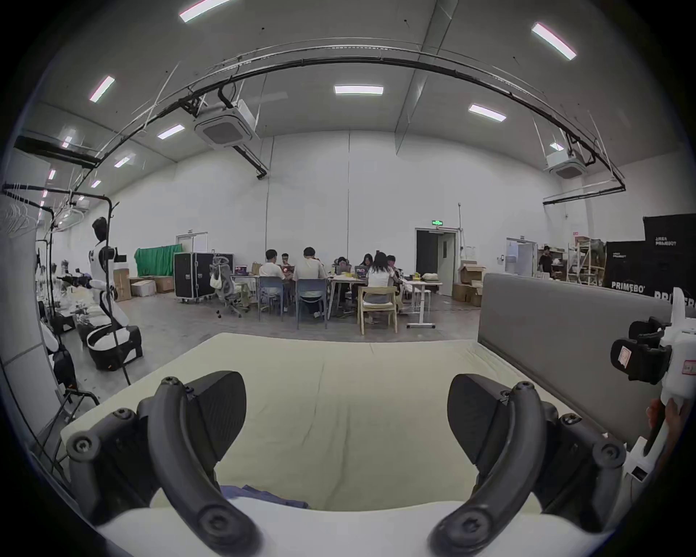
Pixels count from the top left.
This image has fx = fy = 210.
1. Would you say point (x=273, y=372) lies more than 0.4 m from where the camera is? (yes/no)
yes
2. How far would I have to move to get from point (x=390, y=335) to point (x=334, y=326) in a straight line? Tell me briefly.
Between point (x=390, y=335) and point (x=334, y=326), the distance is 0.98 m.
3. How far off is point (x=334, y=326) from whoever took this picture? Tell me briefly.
The estimated depth of point (x=334, y=326) from the camera is 3.39 m.
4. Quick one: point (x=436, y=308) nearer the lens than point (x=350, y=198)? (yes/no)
yes
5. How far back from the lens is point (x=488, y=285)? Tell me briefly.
Point (x=488, y=285) is at a depth of 1.24 m.
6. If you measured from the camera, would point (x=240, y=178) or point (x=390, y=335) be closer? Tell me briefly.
Of point (x=390, y=335) and point (x=240, y=178), the one nearer the lens is point (x=390, y=335).
